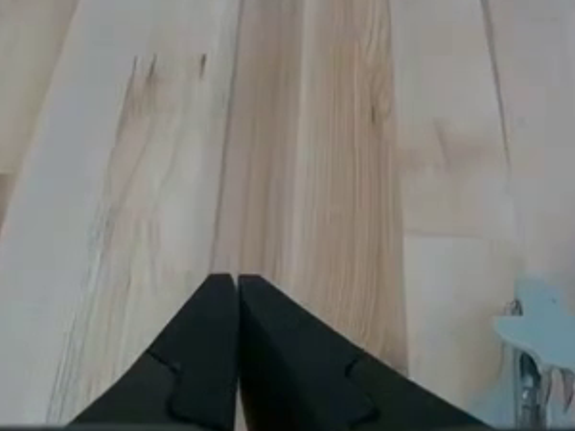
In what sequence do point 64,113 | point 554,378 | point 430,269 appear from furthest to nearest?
point 64,113, point 430,269, point 554,378

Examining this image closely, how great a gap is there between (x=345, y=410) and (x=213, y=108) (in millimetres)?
252

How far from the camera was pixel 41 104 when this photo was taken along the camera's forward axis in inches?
12.11

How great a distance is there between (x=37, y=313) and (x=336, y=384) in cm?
21.1

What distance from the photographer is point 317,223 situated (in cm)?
26.7

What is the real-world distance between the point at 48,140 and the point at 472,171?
197mm

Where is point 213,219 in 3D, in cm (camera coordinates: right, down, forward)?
(-3.3, 0.2, 26.9)

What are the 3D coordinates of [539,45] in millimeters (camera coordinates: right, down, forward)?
(117, -81, 315)

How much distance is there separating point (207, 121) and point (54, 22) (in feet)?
0.408

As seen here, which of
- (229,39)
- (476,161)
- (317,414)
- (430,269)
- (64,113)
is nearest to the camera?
(317,414)

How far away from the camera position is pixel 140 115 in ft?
0.986

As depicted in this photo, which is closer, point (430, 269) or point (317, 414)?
point (317, 414)

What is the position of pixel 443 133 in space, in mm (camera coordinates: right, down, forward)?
(67, -37, 290)

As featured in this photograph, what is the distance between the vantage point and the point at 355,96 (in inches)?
11.89

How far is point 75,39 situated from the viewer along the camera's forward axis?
0.332m

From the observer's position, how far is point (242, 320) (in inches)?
3.46

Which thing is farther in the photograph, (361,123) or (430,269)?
(361,123)

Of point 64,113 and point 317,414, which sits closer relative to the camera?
point 317,414

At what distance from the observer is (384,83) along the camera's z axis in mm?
306

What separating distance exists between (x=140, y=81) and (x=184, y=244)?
0.330ft

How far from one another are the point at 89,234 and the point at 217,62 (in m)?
0.114

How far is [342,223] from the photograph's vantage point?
0.876 ft

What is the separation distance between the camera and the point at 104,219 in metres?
0.271
